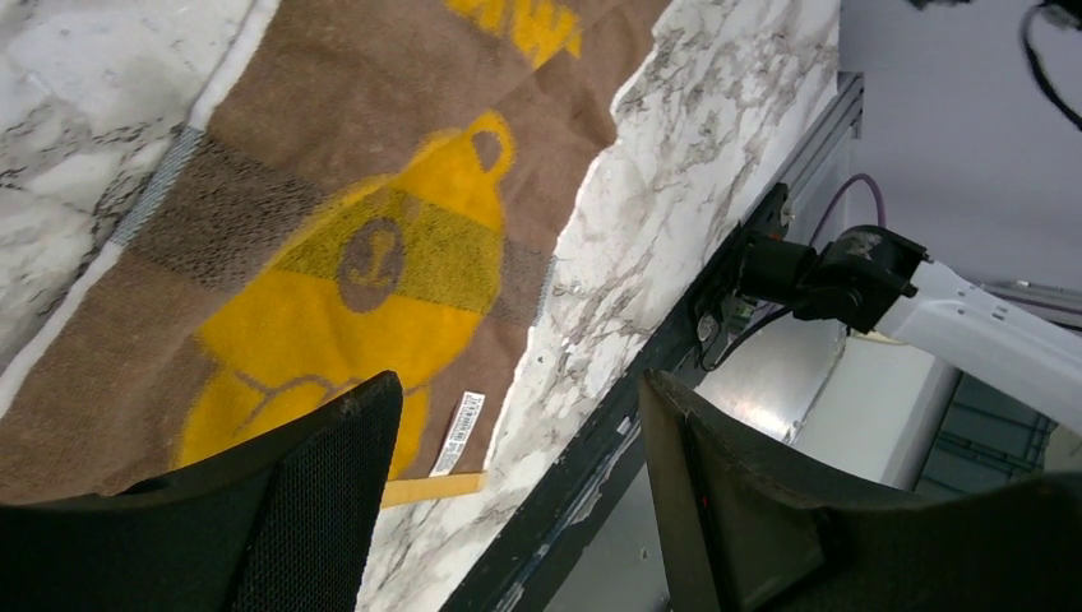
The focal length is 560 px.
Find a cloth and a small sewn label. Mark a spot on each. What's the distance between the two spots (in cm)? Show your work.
Cloth: at (324, 255), depth ~ 23.8 cm
Small sewn label: at (467, 413), depth ~ 33.4 cm
Offset across the image ~ 9.8 cm
Depth offset = 33.4 - 23.8 = 9.6 cm
Total distance = sqrt(offset across the image**2 + depth offset**2) = sqrt(9.8**2 + 9.6**2) = 13.7 cm
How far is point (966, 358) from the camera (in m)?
0.45
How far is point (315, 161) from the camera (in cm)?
20.6
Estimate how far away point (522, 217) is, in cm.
31.9
